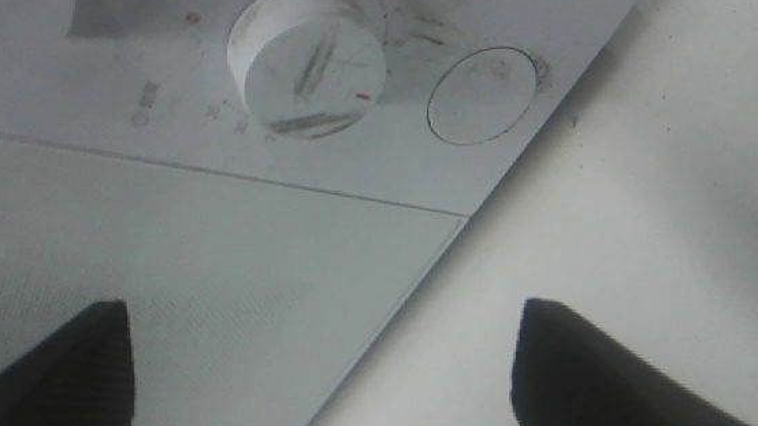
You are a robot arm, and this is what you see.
How much more forward travel do the fingers need to be level with the flat white round button, in cm?
=> 9.7
The gripper must shift which way to line up with the flat white round button, left or right?
=> right
